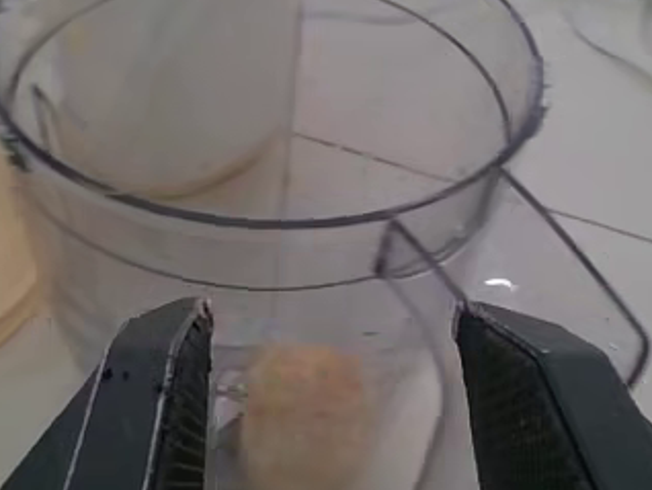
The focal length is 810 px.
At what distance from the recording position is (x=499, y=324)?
0.086 m

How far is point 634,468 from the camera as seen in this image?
6.3cm

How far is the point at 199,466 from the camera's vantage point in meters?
0.079

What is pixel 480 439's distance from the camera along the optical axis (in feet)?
0.300

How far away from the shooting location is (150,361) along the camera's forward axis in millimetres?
73

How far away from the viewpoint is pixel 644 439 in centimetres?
6.6

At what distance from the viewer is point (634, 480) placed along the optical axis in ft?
0.204

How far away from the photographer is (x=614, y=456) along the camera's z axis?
0.064 m

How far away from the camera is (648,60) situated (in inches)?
20.33
